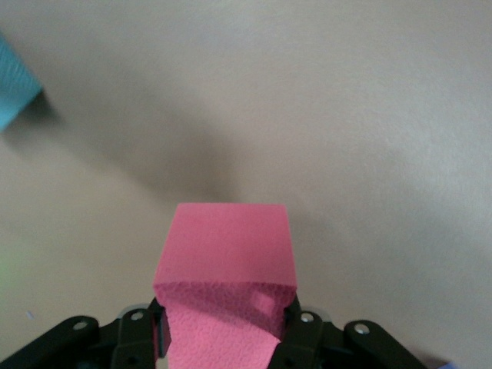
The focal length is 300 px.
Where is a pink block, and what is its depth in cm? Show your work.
Pixel: (224, 282)
Endpoints: (154, 286), (296, 286)
Size in the image = 296 − 154 = 142 px
True size ≈ 5.8 cm
Depth = focal length × true size ÷ size in the image = 300 × 5.8 ÷ 142 = 12.3 cm
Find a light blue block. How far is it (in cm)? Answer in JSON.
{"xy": [19, 86], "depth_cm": 22.2}
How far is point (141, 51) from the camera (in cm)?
22.1
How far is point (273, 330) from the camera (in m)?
0.134
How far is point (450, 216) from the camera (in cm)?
23.5
